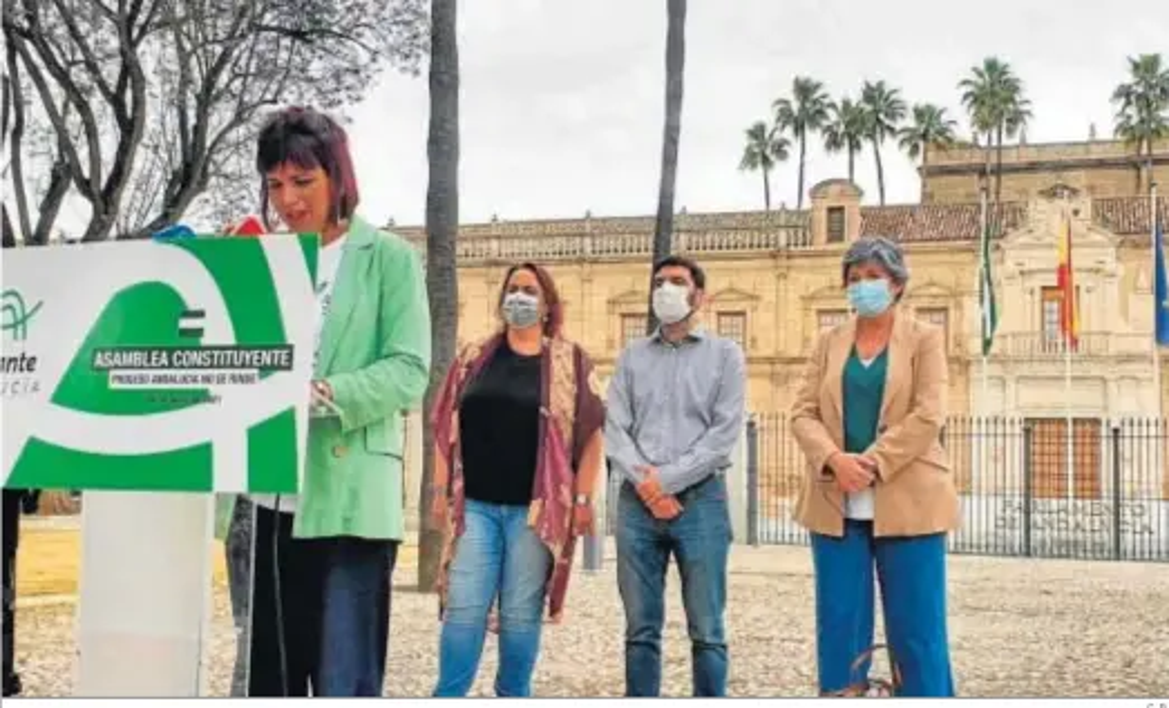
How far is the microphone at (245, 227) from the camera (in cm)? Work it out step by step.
Edge pixels: (227, 230), (267, 230)
Actual size parallel to the image plane ≈ 9.5 cm
Size in pixels = 267 - 227 = 40 px
Focal length ≈ 1420 px
Distance = focal length × actual size / size in pixels = 1420 × 9.5 / 40 = 337.2 cm
